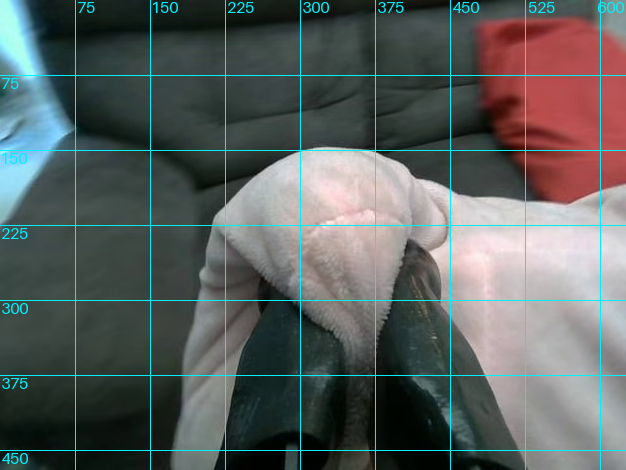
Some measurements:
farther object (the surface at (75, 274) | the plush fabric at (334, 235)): surface at (75, 274)
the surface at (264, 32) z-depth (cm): 83.3
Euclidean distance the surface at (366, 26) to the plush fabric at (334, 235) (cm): 95.5
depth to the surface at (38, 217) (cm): 56.2
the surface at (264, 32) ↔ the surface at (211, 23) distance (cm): 10.8
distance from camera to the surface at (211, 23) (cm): 81.2
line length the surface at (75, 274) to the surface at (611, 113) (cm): 97.2
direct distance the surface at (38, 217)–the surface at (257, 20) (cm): 56.7
